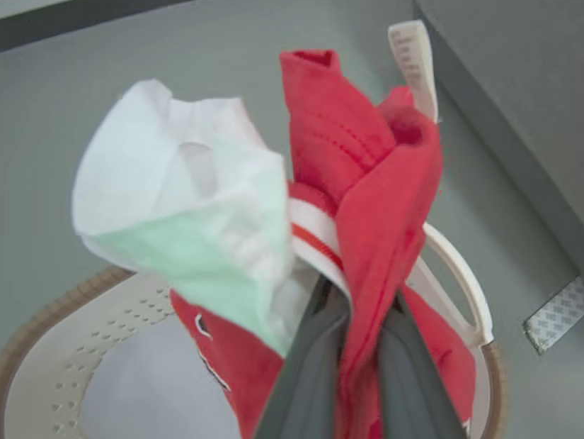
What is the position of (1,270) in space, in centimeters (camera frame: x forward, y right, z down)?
(40.0, -30.0, 5.4)

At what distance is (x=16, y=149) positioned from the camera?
1.479 ft

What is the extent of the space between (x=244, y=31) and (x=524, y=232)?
491 mm

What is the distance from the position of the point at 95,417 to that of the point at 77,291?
12.1 centimetres

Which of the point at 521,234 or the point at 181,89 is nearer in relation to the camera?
the point at 521,234

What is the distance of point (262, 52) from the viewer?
0.517 metres

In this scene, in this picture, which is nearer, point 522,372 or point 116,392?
point 116,392

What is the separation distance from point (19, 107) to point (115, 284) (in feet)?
1.175

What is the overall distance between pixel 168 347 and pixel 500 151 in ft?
1.376

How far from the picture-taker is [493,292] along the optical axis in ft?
1.307

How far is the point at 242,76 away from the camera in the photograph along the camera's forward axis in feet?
1.643

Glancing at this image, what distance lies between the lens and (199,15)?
21.11 inches

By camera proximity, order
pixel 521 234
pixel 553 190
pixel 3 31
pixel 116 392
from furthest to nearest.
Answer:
pixel 3 31 > pixel 521 234 > pixel 553 190 > pixel 116 392

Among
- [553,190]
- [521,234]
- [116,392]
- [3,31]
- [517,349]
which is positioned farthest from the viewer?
[3,31]

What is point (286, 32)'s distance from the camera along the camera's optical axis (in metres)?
0.532

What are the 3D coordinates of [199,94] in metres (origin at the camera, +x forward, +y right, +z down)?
(0.487, -0.118, -0.164)

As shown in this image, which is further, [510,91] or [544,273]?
[544,273]

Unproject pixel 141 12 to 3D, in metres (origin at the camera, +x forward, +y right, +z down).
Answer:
(0.529, -0.208, -0.291)

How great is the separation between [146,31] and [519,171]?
52.9 centimetres

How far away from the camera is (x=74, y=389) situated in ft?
0.901

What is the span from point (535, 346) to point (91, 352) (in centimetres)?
45.8

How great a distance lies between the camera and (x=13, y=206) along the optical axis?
0.426m

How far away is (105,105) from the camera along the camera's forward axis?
0.476m
